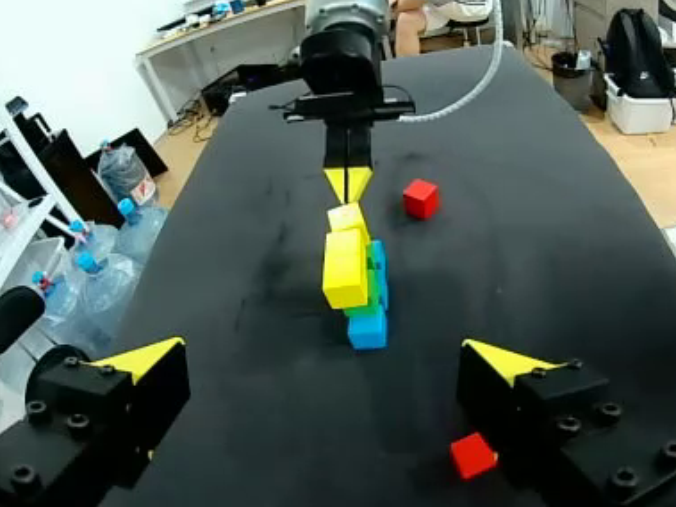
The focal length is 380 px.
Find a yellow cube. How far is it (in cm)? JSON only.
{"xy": [345, 254], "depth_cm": 30.8}
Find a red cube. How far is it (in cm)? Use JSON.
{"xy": [420, 199], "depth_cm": 41.7}
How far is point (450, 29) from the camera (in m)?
1.96
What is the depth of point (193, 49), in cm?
326.5
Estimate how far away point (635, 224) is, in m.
0.32
